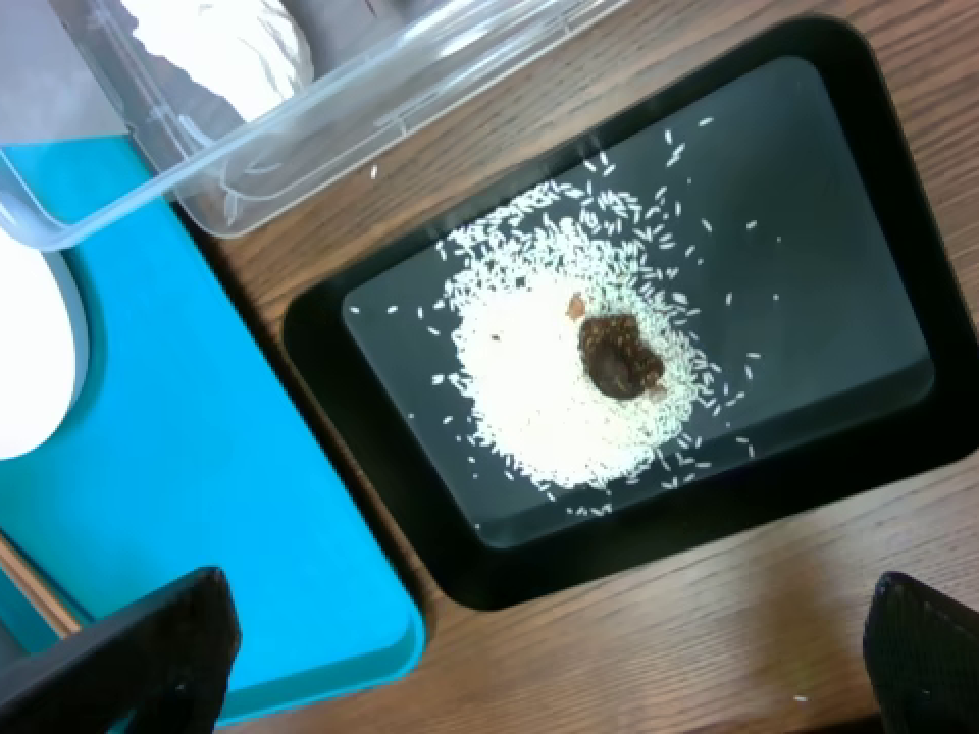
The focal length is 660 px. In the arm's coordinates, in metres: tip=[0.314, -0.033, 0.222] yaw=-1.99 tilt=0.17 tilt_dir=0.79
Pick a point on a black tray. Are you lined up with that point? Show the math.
Black tray: at (867, 408)
Where the gripper would land: (629, 265)
Offset right in the image: about 0.114 m
Offset up in the image: about -0.062 m
Image right, in the arm's axes = (cos(yaw), sin(yaw)) = (cos(-1.99), sin(-1.99)) = (-0.407, -0.913)
Image up, in the arm's axes = (-sin(yaw), cos(yaw)) = (0.913, -0.407)
Move = offset right * image right + offset up * image up = 0.114 * (-0.407, -0.913) + (-0.062) * (0.913, -0.407) = (-0.103, -0.079) m
Target = tip + move = (0.314, -0.033) + (-0.103, -0.079) = (0.211, -0.112) m
Distance to move = sqrt((-0.103)^2 + (-0.079)^2) = 0.130 m
Lined up (within 0.02 m)? 0.130 >= 0.02, so no
